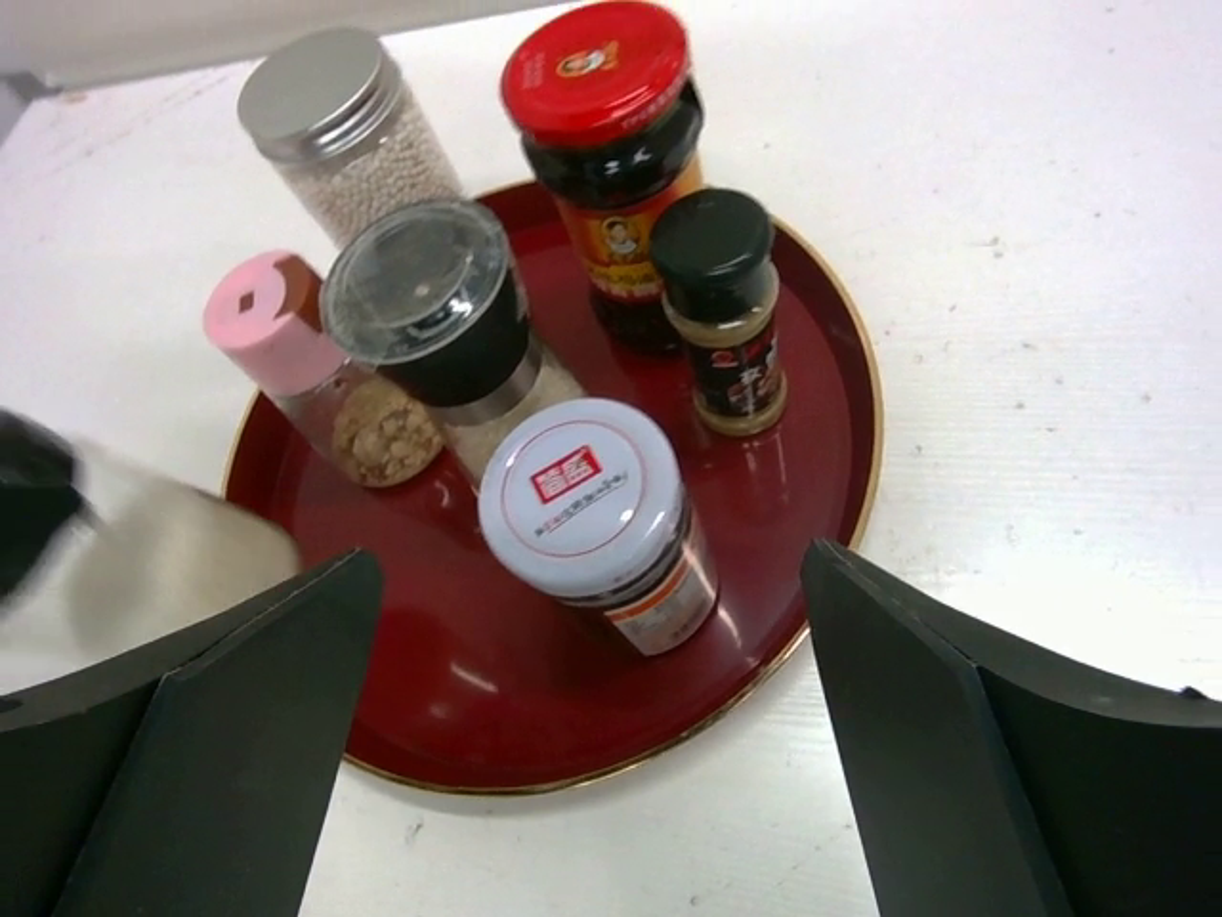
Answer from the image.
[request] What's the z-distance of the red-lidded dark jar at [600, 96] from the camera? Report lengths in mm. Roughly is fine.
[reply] 241 mm.
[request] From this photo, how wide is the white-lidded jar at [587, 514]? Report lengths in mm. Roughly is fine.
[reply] 58 mm.
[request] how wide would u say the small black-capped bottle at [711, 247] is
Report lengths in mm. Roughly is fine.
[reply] 36 mm.
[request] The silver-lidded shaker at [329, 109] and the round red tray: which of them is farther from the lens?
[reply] The round red tray.
